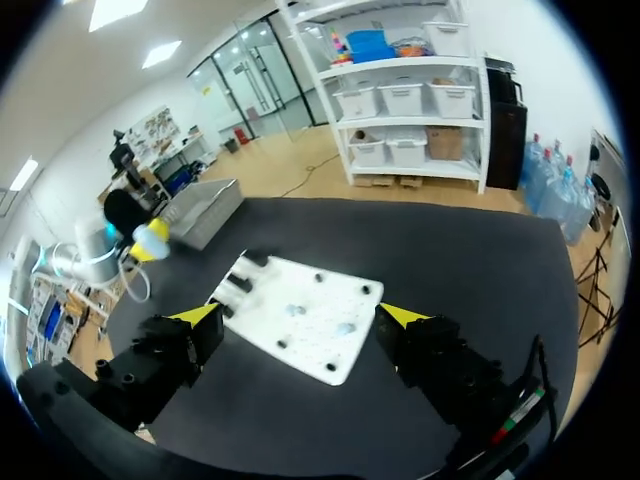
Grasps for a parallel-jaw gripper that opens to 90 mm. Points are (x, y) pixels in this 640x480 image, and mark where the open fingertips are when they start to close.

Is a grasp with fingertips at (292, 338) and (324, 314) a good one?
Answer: No

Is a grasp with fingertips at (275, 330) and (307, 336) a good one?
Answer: No

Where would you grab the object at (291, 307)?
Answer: [[282, 323], [312, 300]]

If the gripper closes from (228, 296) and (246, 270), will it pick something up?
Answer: Yes

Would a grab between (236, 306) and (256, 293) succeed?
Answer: No

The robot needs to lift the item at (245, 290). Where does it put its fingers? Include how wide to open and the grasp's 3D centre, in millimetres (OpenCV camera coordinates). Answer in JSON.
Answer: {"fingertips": [[235, 297], [250, 274]], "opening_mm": 54, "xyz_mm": [-118, 97, 370]}

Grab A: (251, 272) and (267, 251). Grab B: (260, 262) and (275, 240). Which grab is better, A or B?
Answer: A

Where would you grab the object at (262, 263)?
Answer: [[247, 273], [267, 249]]

